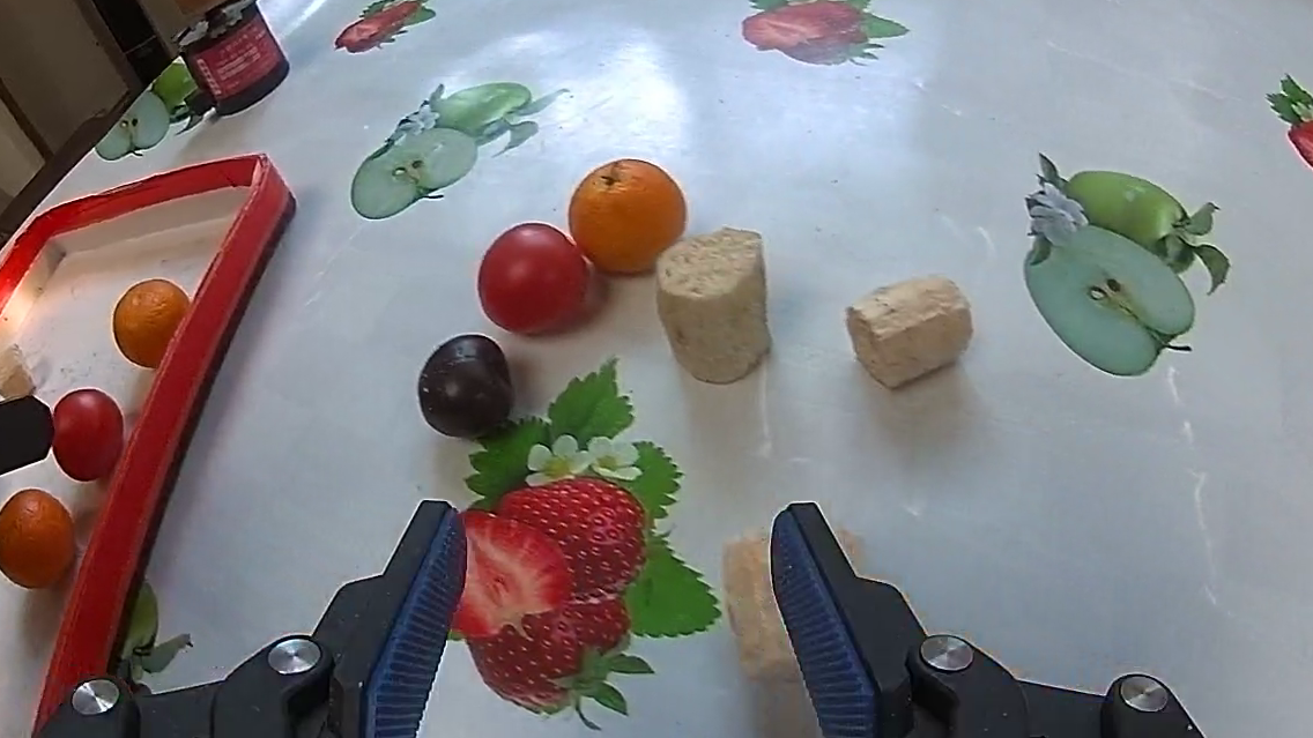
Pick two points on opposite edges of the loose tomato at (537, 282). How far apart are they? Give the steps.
True size ≈ 3.3 cm
Opposite edges: (496, 324), (576, 244)
Size in pixels = √((576 − 496)² + (324 − 244)²) = 113 px
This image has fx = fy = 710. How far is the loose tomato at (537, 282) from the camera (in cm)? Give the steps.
Depth = focal length × true size / size in pixels = 710 × 3.3 / 113 = 20.7 cm
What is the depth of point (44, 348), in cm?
27.5
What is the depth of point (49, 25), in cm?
144.1
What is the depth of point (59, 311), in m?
0.29
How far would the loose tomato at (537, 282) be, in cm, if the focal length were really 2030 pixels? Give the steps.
Depth = focal length × true size / size in pixels = 2030 × 3.3 / 113 = 59.3 cm
